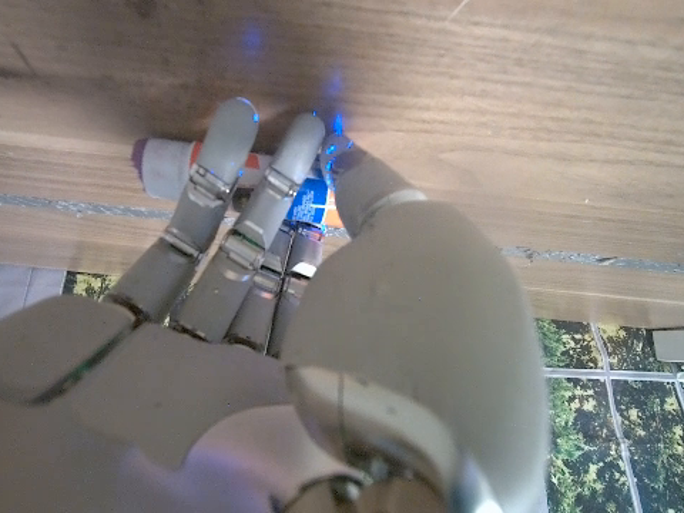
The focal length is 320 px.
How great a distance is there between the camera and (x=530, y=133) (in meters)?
0.115

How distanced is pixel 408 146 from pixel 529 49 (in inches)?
1.65

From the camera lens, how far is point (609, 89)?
9.9 cm

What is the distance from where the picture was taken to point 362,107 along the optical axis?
0.338 ft

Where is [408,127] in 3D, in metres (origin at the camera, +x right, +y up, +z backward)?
(0.021, 0.040, -0.111)

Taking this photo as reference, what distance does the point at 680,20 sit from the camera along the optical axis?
0.082 meters

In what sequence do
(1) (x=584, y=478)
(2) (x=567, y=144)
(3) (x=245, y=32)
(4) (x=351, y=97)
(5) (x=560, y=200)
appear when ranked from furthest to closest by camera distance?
(1) (x=584, y=478) > (5) (x=560, y=200) > (2) (x=567, y=144) > (4) (x=351, y=97) > (3) (x=245, y=32)

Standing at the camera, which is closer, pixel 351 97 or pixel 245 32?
pixel 245 32

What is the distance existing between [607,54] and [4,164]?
207mm

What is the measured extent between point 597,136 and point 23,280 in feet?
1.272

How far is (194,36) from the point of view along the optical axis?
0.256 ft

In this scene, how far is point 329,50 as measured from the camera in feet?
0.277

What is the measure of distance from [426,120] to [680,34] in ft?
0.183

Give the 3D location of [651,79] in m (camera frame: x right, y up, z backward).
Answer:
(0.080, 0.043, -0.096)

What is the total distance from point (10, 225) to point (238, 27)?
0.629ft

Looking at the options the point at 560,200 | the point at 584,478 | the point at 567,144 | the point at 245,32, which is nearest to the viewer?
the point at 245,32

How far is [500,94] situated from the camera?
0.328 ft

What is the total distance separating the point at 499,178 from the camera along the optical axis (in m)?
0.140

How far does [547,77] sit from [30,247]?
28.6cm

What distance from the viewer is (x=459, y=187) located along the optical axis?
145 mm

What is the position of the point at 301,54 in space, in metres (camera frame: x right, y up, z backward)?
(-0.011, 0.049, -0.085)

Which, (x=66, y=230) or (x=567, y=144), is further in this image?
(x=66, y=230)

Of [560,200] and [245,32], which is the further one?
[560,200]
